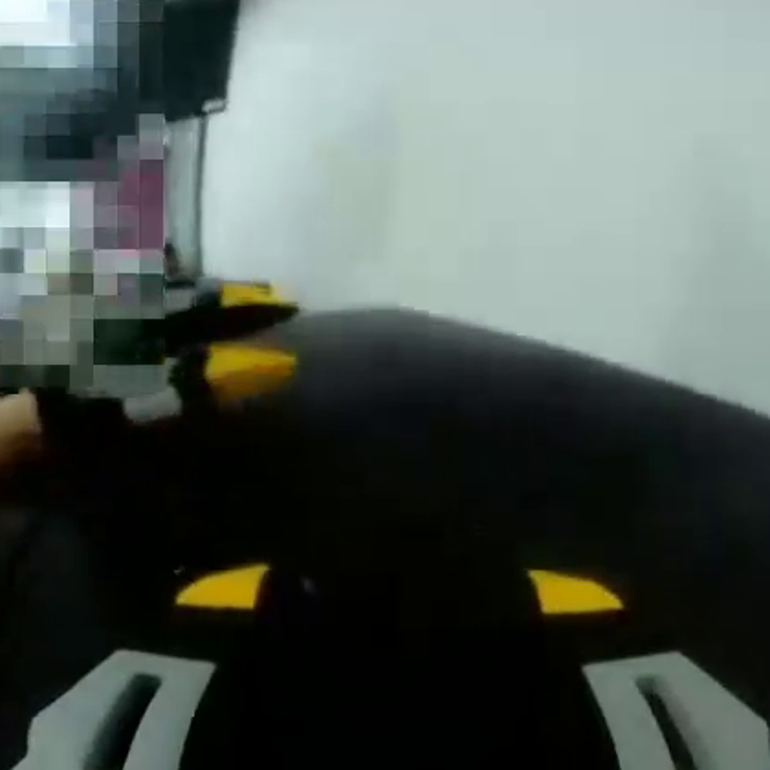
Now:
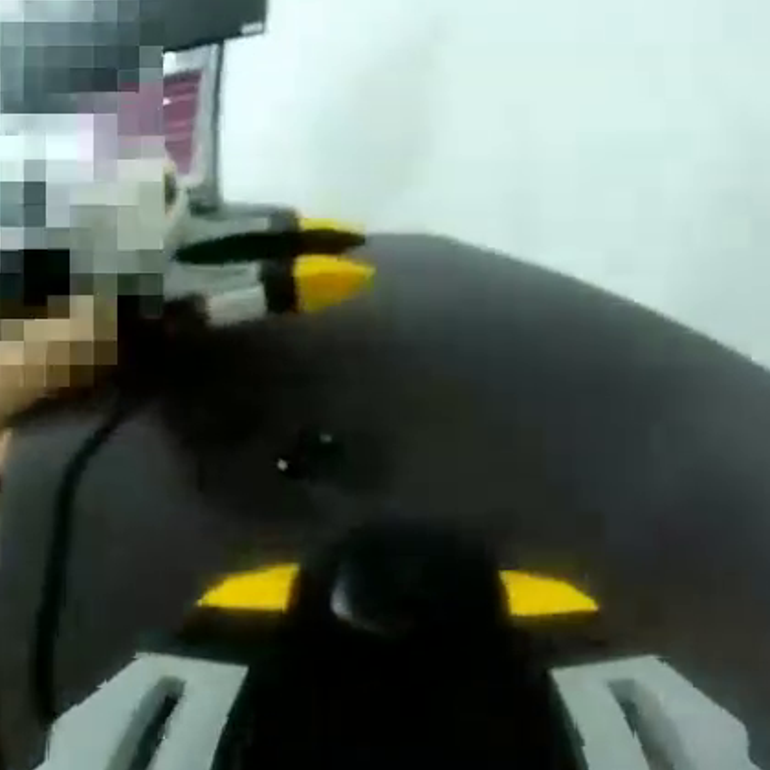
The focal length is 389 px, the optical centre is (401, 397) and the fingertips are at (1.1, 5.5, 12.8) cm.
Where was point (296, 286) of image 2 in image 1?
[208, 388]
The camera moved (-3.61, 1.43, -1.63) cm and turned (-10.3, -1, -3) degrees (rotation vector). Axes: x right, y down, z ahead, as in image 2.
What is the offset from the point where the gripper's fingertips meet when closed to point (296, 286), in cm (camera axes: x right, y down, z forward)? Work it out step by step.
In image 1: (208, 388)
Lens distortion: too large to triangulate
Depth ≈ 20.8 cm
Right of the camera ≈ -5.9 cm
Down from the camera ≈ -6.3 cm
Offset = (right, down, depth) - fingertips = (-5.9, -6.3, 20.8) - (1.1, 5.5, 12.8) = (-7.0, -11.8, 8.0) cm
Would the fingertips close on that exact spot? no
